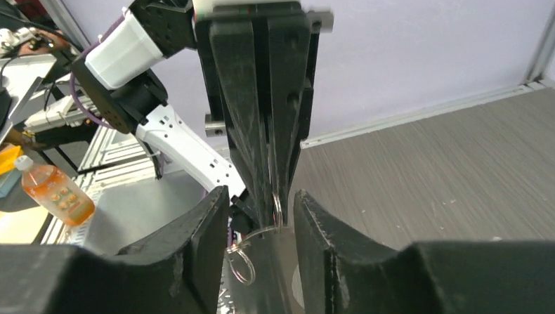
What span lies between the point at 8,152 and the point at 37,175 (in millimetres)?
2564

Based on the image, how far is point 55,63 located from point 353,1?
56.3 centimetres

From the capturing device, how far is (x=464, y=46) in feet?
2.430

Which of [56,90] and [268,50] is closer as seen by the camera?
[268,50]

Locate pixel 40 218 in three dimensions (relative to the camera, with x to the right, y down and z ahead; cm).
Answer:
(-106.0, 27.7, 130.3)

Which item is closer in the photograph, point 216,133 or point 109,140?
point 216,133

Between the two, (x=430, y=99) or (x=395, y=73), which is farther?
(x=430, y=99)

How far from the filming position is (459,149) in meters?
0.669

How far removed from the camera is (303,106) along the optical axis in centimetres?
21.1

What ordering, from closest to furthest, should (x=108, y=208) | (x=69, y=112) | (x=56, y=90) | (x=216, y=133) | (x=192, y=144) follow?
(x=216, y=133), (x=192, y=144), (x=56, y=90), (x=108, y=208), (x=69, y=112)

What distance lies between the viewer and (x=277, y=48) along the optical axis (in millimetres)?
159

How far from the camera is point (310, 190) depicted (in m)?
0.671

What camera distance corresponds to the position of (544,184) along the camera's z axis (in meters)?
0.572

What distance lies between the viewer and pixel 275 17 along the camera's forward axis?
0.518 feet

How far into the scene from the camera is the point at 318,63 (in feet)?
2.357

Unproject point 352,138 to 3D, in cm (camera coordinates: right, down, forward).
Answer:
(18.4, -4.7, 76.0)

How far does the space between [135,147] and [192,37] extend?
2.476 ft

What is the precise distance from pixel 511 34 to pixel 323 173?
55.8 centimetres

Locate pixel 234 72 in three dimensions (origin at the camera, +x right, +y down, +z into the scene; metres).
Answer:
(-0.023, -0.045, 0.161)

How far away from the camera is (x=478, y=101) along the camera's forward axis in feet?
2.513

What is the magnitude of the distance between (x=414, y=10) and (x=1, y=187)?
2.932 m

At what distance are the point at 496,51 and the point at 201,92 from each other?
72.9 cm

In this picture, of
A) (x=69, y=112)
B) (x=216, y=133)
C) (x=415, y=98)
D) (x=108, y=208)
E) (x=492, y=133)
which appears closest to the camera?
(x=216, y=133)
